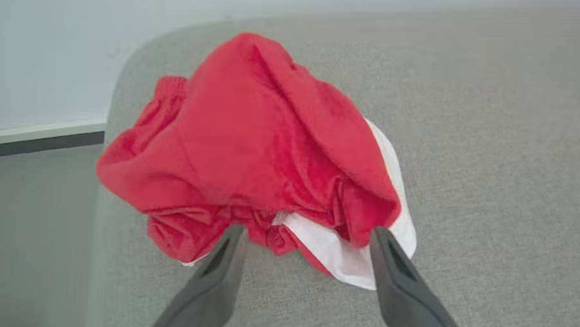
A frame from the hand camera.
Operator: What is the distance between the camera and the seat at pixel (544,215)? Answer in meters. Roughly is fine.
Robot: It's 0.20 meters away.
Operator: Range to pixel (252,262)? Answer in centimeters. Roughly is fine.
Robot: It's roughly 21 centimeters from the lens.
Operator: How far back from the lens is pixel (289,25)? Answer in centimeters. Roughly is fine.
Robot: Looks like 35 centimeters.
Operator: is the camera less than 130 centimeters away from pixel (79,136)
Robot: Yes
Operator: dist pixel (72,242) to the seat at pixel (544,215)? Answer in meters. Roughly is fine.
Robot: My estimate is 0.72 meters.
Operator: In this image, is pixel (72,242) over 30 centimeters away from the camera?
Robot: Yes
